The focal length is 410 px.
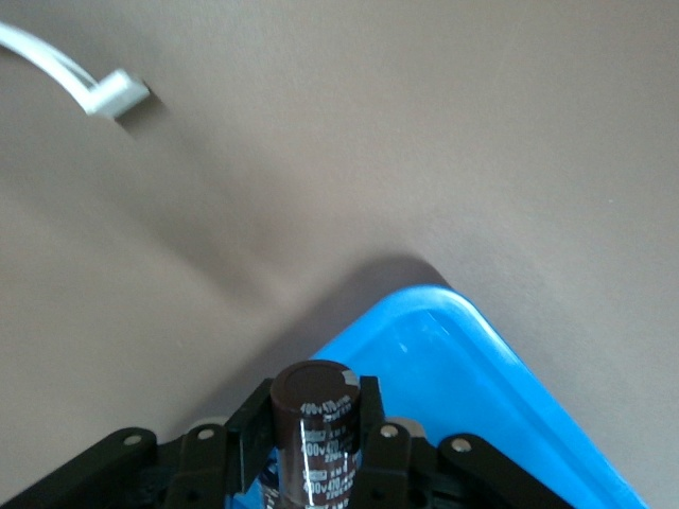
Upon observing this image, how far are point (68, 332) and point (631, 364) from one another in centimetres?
36.4

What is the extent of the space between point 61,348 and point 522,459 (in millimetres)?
316

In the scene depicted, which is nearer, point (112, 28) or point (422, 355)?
point (112, 28)

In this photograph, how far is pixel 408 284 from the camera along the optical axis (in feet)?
0.82

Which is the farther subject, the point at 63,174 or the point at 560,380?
the point at 560,380

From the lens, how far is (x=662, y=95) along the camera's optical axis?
0.735 feet

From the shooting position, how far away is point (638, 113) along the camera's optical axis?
0.742ft

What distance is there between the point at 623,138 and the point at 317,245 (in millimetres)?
183

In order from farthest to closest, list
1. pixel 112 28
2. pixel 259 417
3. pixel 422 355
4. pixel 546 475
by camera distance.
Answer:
pixel 546 475
pixel 422 355
pixel 112 28
pixel 259 417

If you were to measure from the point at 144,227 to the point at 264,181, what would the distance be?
72 millimetres

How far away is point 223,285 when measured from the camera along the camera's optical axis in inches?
9.54

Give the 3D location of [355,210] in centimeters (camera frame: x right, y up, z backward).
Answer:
(0.7, 2.7, -23.3)

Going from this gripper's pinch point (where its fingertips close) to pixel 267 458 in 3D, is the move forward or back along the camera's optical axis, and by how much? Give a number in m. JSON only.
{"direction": "back", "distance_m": 0.025}

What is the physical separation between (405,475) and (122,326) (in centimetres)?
21.3

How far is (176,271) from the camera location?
0.24 metres

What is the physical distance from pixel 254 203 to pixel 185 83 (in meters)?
0.07

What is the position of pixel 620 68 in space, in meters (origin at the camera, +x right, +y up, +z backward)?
(0.148, 0.102, -0.218)

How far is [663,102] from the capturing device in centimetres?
22.5

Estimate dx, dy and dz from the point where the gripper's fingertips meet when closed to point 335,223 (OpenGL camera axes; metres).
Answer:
(0.006, 0.083, -0.071)

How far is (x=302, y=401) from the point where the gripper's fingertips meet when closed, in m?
0.04

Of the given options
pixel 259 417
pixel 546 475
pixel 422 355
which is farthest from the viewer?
pixel 546 475

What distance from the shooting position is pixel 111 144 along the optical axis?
215mm

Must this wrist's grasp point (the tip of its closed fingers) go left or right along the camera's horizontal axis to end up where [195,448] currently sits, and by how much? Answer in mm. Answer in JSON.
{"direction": "left", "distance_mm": 28}

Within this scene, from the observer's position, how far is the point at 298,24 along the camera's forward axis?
8.00 inches

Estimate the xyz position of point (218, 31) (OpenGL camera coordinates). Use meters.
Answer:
(-0.062, 0.113, -0.202)

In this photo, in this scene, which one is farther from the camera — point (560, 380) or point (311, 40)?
point (560, 380)

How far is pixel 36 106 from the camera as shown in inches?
8.15
